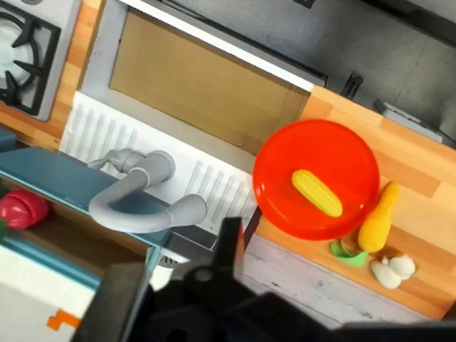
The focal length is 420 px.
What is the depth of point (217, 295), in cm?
10.0
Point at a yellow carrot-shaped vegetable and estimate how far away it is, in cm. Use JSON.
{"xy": [379, 223], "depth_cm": 61.1}
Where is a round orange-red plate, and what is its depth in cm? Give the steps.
Location: (316, 140)
Endpoints: (261, 147), (369, 212)
Size in pixels = √((369 - 261)² + (212 - 147)²) = 126 px
True size ≈ 18.7 cm
Depth = focal length × true size / size in pixels = 420 × 18.7 / 126 = 62.3 cm
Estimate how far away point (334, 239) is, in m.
0.660
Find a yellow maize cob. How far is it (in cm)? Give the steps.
Location: (317, 193)
Endpoints: (293, 172), (341, 214)
Size in pixels = √((341 - 293)² + (214 - 172)²) = 64 px
True size ≈ 9.7 cm
Depth = focal length × true size / size in pixels = 420 × 9.7 / 64 = 63.7 cm
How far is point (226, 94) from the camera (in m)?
0.734
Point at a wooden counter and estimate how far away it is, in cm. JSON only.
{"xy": [453, 230], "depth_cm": 63.4}
